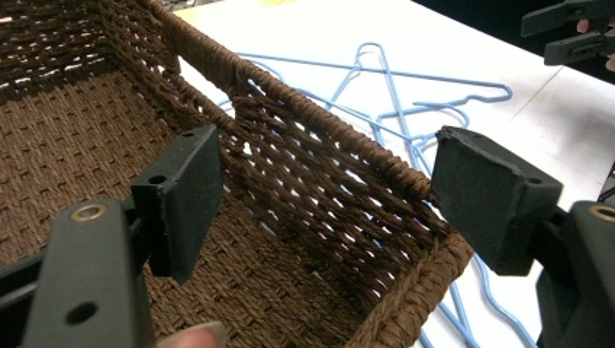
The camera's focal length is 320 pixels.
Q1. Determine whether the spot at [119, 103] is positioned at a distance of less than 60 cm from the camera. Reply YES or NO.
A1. YES

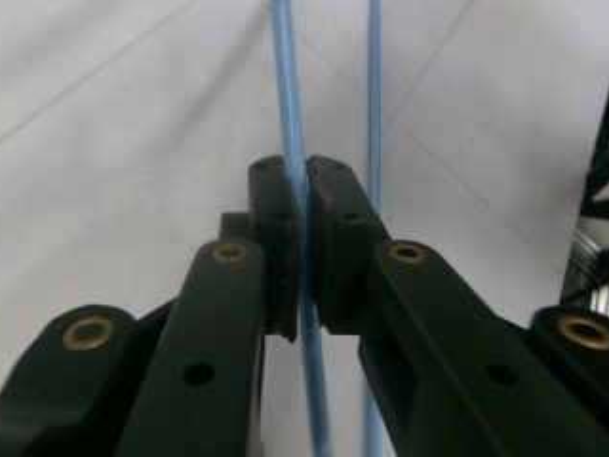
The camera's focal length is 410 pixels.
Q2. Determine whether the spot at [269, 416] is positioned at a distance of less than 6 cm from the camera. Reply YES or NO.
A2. NO

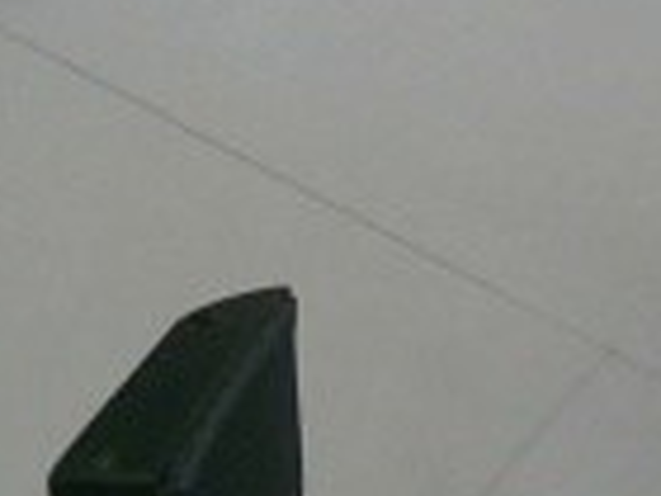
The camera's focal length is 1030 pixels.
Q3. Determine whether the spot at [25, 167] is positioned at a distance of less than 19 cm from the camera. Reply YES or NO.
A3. NO

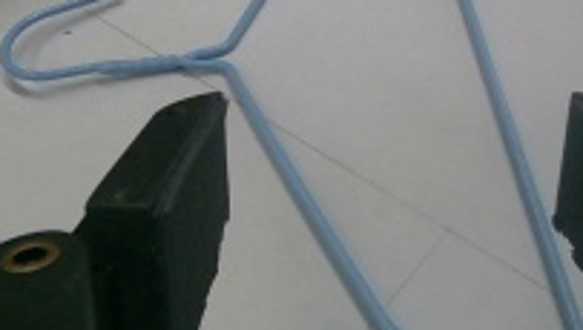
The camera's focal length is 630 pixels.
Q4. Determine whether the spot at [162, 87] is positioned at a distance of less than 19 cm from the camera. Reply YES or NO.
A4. NO

